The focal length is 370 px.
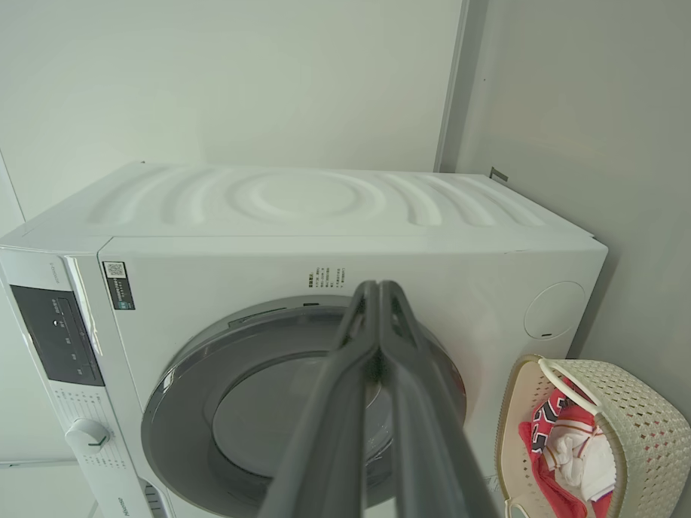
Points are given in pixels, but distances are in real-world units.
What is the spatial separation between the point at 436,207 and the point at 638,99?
1.059 ft

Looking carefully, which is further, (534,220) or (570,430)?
(534,220)

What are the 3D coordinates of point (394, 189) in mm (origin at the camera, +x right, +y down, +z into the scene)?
(93, -132, 714)

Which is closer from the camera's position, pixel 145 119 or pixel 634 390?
pixel 634 390

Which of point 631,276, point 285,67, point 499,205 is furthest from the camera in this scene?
point 285,67

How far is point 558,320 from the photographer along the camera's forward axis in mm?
507

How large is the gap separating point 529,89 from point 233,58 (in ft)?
2.193

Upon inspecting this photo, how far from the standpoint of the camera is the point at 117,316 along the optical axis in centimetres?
52.2

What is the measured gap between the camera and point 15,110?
886mm

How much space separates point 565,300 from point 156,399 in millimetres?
587

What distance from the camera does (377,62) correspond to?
91.8cm

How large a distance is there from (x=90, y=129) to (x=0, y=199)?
0.975ft

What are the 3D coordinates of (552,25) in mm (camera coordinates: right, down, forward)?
(405, -459, 724)

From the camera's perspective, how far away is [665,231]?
0.453m

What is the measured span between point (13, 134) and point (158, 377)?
0.774m

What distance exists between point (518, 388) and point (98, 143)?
105.7 centimetres

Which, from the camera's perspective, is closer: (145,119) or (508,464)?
(508,464)

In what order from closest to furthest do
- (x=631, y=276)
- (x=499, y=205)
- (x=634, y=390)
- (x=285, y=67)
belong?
1. (x=634, y=390)
2. (x=631, y=276)
3. (x=499, y=205)
4. (x=285, y=67)

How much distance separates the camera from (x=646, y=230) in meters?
0.482

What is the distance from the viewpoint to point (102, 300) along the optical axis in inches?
20.28

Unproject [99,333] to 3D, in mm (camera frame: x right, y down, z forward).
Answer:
(-353, 108, 534)

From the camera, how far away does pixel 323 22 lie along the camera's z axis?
881 mm

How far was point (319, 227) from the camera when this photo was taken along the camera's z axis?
21.67 inches
